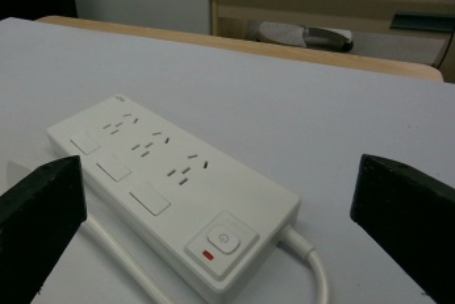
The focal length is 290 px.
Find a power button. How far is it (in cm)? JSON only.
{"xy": [225, 241], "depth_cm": 16.5}
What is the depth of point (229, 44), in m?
0.482
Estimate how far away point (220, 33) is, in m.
1.510
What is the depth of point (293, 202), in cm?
18.6
